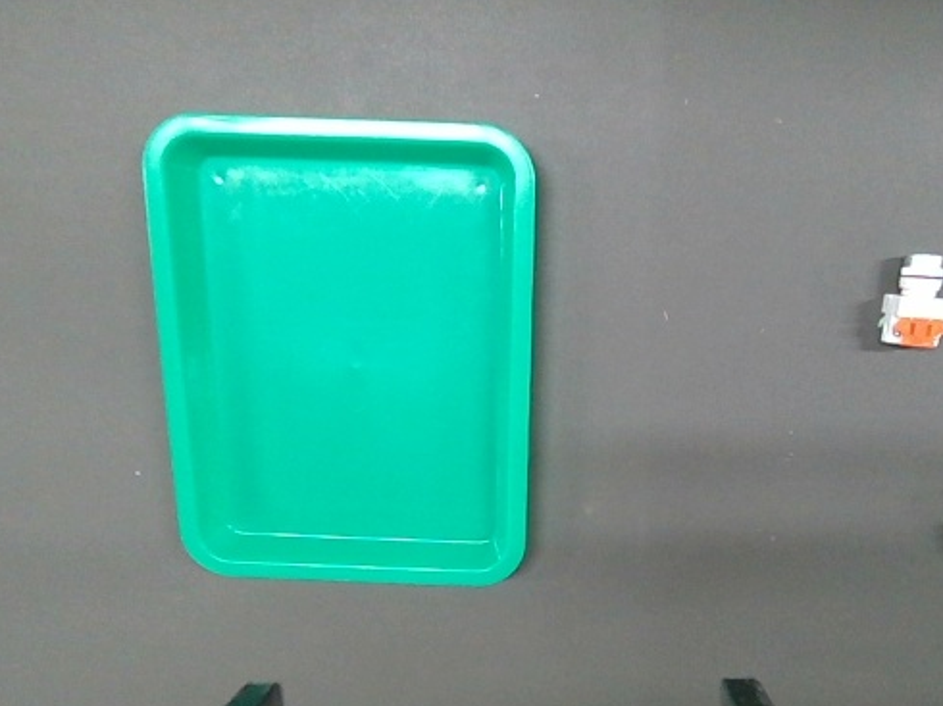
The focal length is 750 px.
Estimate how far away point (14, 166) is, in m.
0.522
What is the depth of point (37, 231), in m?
0.534
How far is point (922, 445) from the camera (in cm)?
57.1
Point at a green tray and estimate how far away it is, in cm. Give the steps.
Position in the image: (343, 262)
Endpoints: (330, 577), (341, 119)
Apparent size = √((341 - 330)² + (577 - 119)²) = 458 px
Actual size ≈ 33.0 cm
Distance from the camera = focal length · actual size / apparent size = 750 · 33.0 / 458 = 54.0 cm
